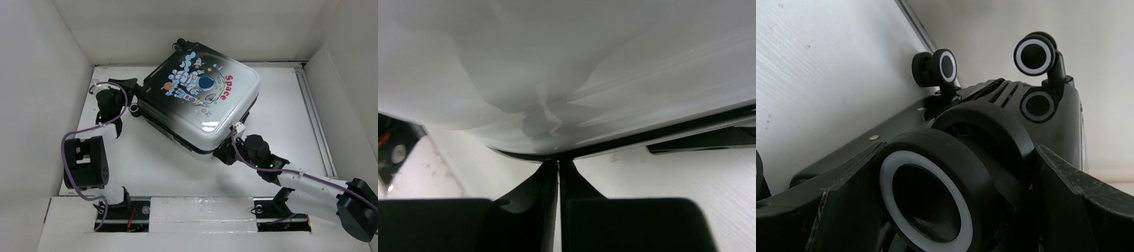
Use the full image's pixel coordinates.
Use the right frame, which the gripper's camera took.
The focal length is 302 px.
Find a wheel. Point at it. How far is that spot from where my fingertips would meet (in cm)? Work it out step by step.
Where the fingertips would meet: at (961, 149), depth ≈ 14.9 cm
Wheel: at (929, 206), depth ≈ 11.0 cm
Forward = object depth - fingertip depth = 11.0 - 14.9 = -3.9 cm
Right of the fingertips ≈ -1.0 cm
Down from the fingertips ≈ 1.6 cm
Straight-line distance = √(forward² + right² + down²) = √((-3.9)² + (-1.0)² + 1.6²) = 4.3 cm
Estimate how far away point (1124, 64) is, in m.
0.543
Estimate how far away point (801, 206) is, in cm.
7.2
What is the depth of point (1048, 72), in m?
0.377
